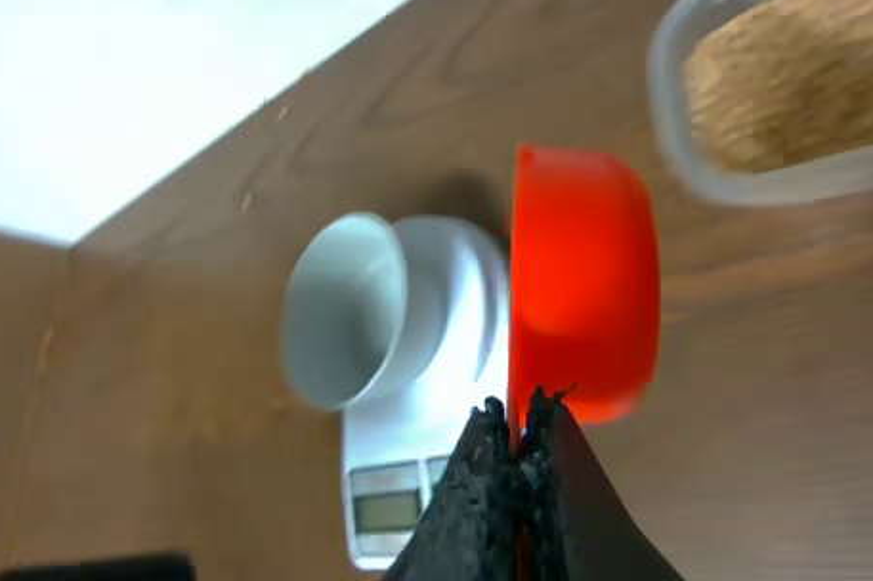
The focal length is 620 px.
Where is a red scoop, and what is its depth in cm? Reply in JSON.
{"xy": [587, 283], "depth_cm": 11.1}
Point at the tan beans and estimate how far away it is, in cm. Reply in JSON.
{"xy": [872, 48], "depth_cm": 25.9}
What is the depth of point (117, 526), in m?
0.645
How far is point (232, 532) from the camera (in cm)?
52.1
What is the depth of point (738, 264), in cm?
32.1
